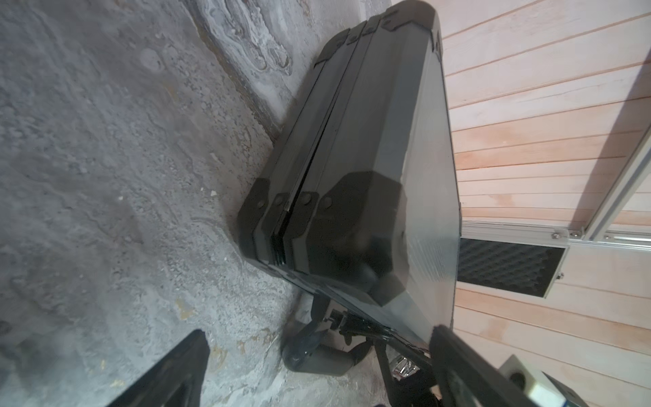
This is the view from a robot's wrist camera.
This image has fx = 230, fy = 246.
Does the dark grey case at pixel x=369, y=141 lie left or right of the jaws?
Should be right.
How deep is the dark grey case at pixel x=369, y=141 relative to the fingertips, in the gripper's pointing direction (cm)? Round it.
Roughly 6 cm ahead of the tips.
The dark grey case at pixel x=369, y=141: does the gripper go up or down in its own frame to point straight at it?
You'd move up.
